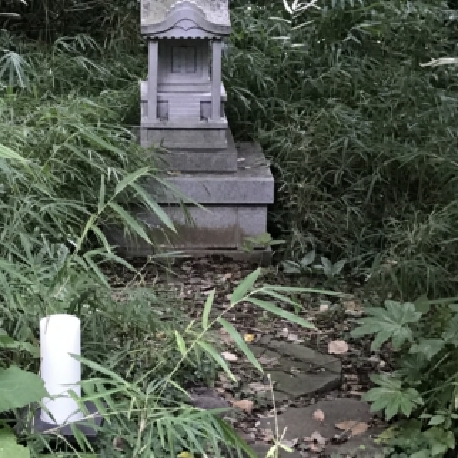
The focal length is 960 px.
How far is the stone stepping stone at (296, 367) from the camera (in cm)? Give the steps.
Edges: (250, 348), (342, 373)
Actual size ≈ 32.0 cm
Size in pixels = √((342 − 250)² + (373 − 348)²) = 95 px
Distance from the camera = focal length × actual size ÷ size in pixels = 960 × 32.0 ÷ 95 = 323.4 cm
